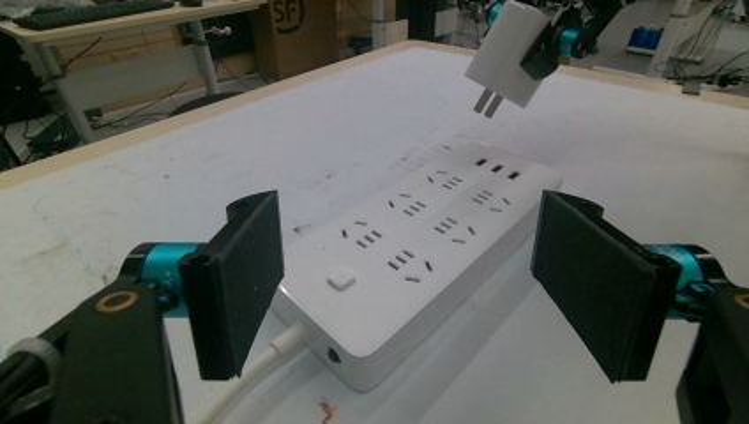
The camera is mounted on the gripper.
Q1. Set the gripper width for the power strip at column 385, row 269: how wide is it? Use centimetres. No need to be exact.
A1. Approx. 9 cm

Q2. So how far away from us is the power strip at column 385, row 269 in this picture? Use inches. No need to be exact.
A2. Approx. 8 in

